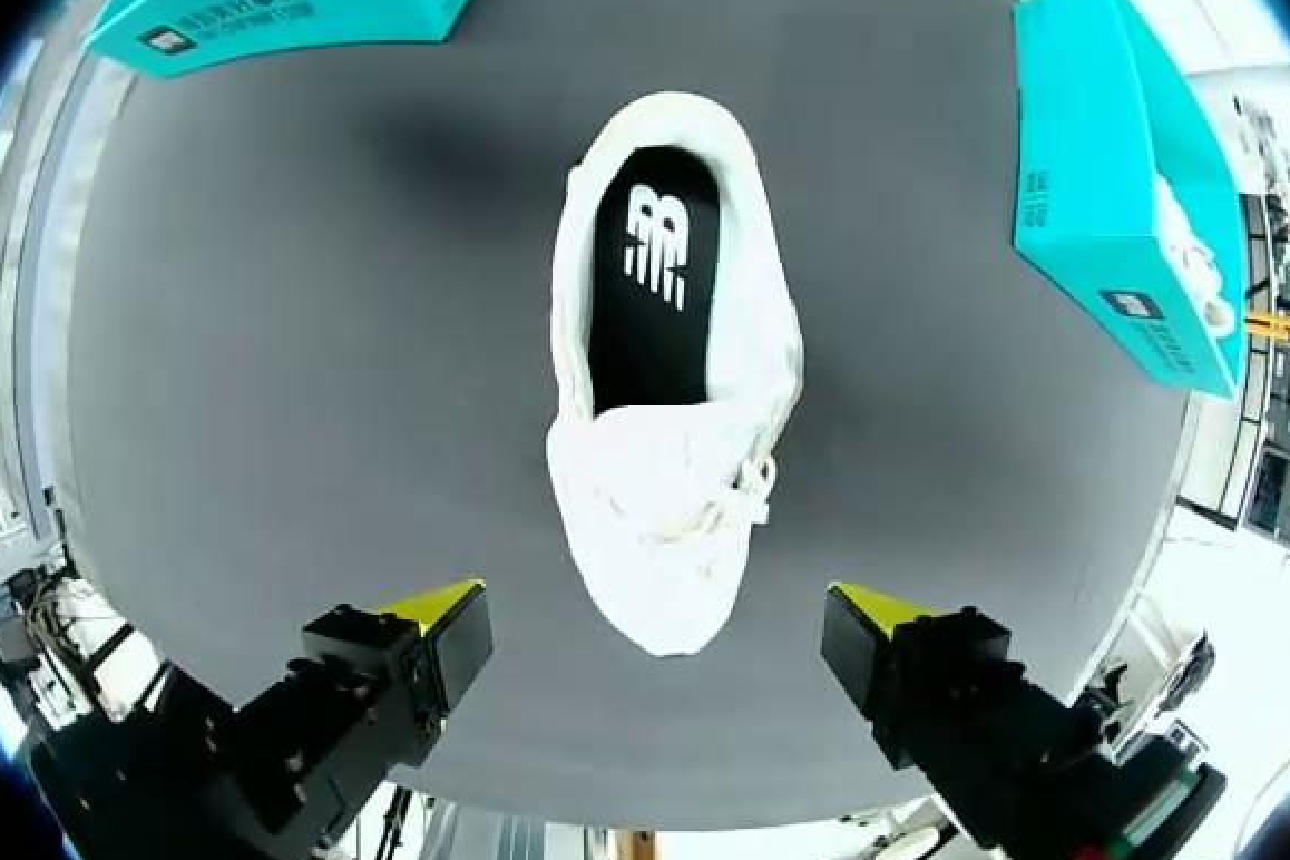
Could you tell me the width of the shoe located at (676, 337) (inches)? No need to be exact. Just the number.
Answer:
4
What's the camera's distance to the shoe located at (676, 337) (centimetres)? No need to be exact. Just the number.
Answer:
22
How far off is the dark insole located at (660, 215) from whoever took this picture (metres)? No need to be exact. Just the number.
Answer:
0.21
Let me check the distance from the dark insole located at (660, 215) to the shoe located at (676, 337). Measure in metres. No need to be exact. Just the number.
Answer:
0.06
